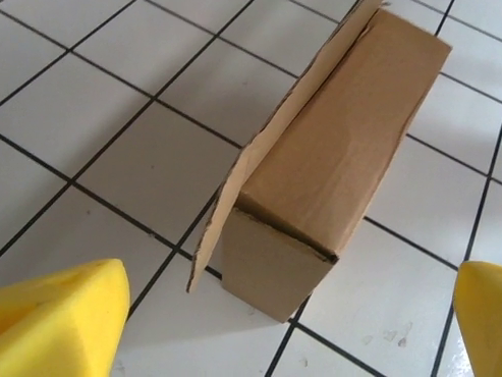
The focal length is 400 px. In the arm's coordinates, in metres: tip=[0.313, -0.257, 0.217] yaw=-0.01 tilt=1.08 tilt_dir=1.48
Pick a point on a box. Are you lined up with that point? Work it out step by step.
Box: at (299, 187)
Spot straight below the gripper: (244, 368)
Error right in the picture ≈ 0.011 m
Error up in the picture ≈ 0.052 m
Picture right, in the arm's axes = (cos(yaw), sin(yaw)) = (cos(-0.01), sin(-0.01)) = (1.000, -0.010)
Picture up, in the arm's axes = (-sin(yaw), cos(yaw)) = (0.010, 1.000)
Move = error right * picture right + error up * picture up = 0.011 * (1.000, -0.010) + 0.052 * (0.010, 1.000) = (0.012, 0.052) m
Goal = tip + move = (0.313, -0.257) + (0.012, 0.052) = (0.325, -0.205) m
Length of the move = sqrt(0.012^2 + 0.052^2) = 0.053 m
Lined up (within 0.02 m)? 0.053 >= 0.02, so no
